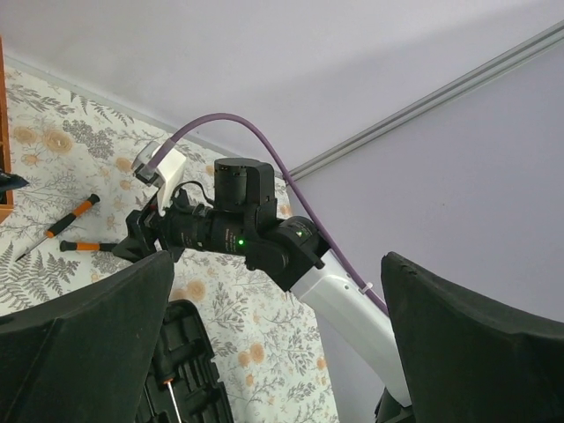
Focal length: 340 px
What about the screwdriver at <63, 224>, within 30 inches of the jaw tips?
yes

